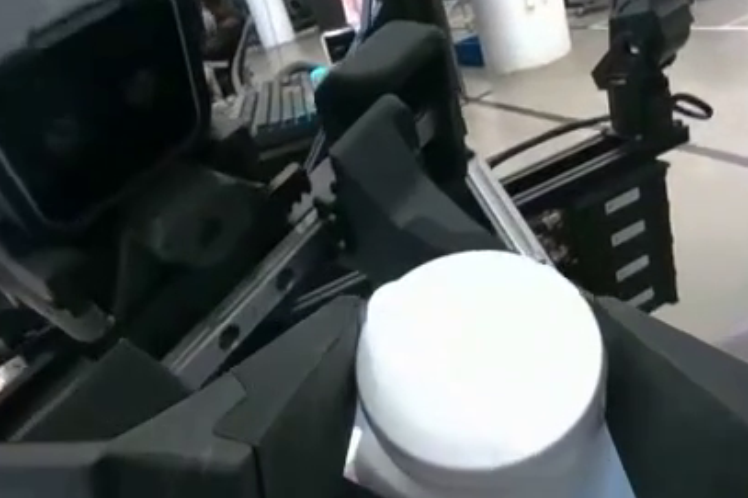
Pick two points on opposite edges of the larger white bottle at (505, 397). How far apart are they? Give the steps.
Physical span ≈ 3.7 cm
Opposite edges: (361, 397), (603, 397)
Span in the image = 603 - 361 = 242 px
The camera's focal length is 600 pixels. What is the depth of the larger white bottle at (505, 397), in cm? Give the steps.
Depth = focal length · physical span / span in the image = 600 · 3.7 / 242 = 9.2 cm
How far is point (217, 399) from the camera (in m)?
0.067
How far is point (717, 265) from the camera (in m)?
1.757
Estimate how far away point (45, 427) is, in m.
0.108
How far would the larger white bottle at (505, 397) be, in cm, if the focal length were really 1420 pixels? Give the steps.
Depth = focal length · physical span / span in the image = 1420 · 3.7 / 242 = 21.7 cm
